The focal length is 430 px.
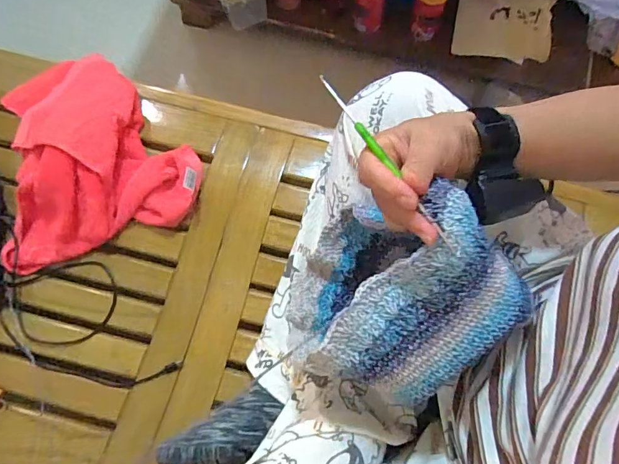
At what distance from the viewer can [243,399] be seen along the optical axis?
0.509m

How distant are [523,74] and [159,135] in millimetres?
746

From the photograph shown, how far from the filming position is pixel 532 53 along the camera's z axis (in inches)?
33.57

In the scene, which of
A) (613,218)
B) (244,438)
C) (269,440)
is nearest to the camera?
(269,440)

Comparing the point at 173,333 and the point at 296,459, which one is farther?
the point at 173,333

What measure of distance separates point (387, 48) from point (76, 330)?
803mm

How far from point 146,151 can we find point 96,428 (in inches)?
14.55

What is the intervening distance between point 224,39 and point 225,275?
0.747 m

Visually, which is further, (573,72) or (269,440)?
(573,72)

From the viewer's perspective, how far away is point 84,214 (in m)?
0.592

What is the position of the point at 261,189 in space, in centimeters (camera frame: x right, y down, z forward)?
(-6.8, -6.2, 62.3)

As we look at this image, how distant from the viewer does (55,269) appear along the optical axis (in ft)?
2.030

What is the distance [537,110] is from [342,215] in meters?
0.203

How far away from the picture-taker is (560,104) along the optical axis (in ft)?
1.148

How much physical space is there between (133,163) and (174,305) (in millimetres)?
208

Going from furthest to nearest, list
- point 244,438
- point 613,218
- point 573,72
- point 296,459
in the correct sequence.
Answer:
point 573,72 > point 613,218 > point 244,438 > point 296,459

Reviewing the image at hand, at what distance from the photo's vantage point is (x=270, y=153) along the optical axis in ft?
2.099

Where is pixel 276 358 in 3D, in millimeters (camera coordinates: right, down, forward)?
(-38, 149, 511)

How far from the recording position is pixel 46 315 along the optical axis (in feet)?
1.991

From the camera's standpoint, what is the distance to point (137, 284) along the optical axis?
61.2 cm

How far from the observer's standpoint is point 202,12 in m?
1.025

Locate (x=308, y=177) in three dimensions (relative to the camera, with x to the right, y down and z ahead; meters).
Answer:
(0.000, -0.080, 0.627)

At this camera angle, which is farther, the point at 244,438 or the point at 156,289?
the point at 156,289
